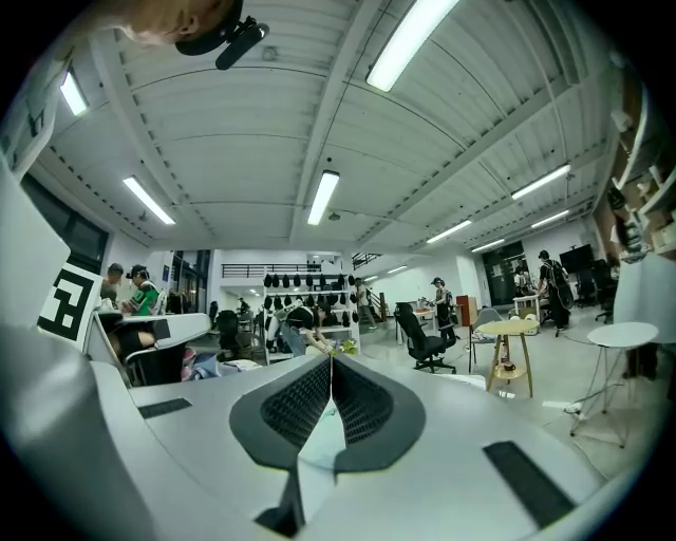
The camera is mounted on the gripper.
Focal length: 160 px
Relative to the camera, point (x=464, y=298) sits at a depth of 13ft.
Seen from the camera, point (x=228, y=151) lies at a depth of 5ft.
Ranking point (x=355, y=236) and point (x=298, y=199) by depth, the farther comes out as point (x=355, y=236).
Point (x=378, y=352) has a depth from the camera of 11ft.
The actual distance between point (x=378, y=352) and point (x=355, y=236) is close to 10ft.
